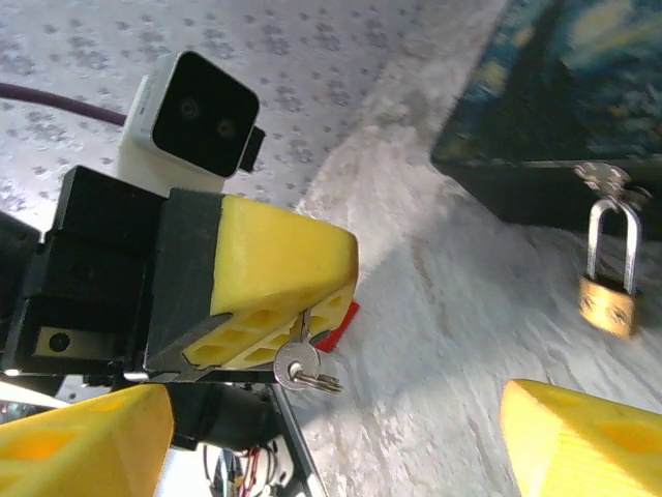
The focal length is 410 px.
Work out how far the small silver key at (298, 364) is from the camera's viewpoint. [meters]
approximately 0.117 m

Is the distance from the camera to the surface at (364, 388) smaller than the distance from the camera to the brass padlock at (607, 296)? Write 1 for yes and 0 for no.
0

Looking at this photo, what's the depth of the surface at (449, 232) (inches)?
approximately 14.2 in

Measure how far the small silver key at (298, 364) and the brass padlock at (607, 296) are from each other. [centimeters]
approximately 18.0 cm

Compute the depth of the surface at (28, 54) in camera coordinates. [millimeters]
approximately 520 mm

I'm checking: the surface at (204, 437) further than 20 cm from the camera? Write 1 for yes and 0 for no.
1

